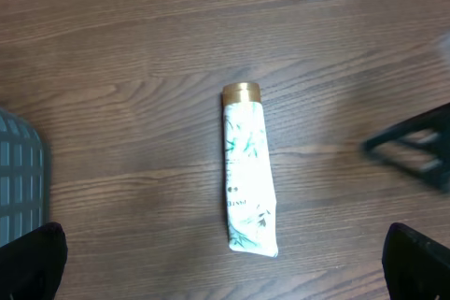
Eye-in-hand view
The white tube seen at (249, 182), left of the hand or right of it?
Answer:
Right
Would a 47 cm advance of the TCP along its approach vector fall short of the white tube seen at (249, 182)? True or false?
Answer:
False
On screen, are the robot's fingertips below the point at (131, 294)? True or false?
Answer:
False
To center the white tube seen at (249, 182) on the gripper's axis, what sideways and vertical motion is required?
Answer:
Right by 3.6 cm, then down by 13.6 cm
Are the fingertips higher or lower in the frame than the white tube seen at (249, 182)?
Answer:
Lower
